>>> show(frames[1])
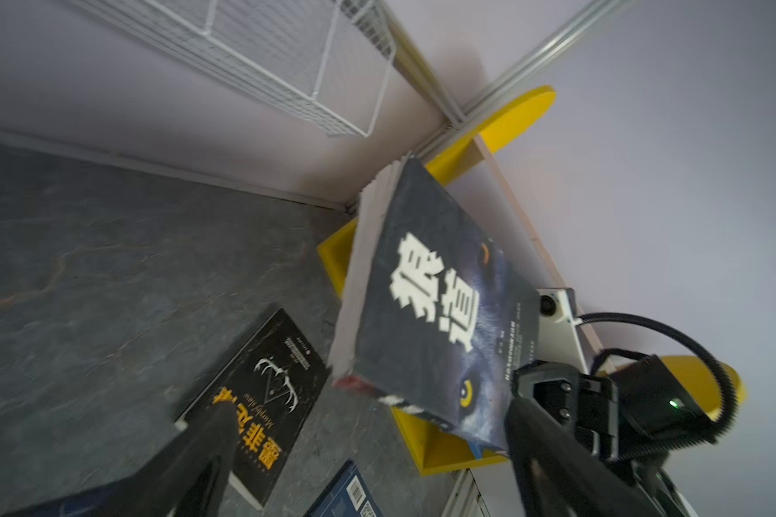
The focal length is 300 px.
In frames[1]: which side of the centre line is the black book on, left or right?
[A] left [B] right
A
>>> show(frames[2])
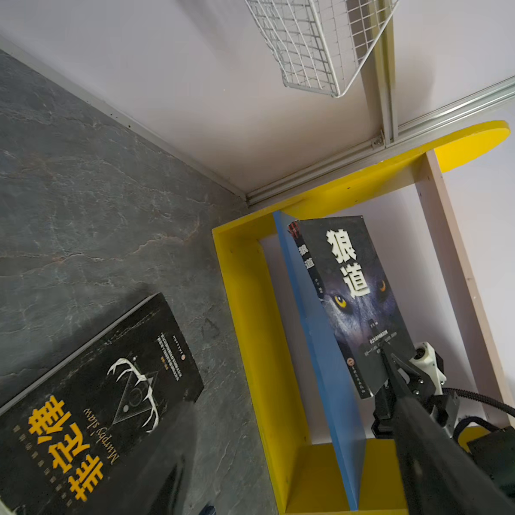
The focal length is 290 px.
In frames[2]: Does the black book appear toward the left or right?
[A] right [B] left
B
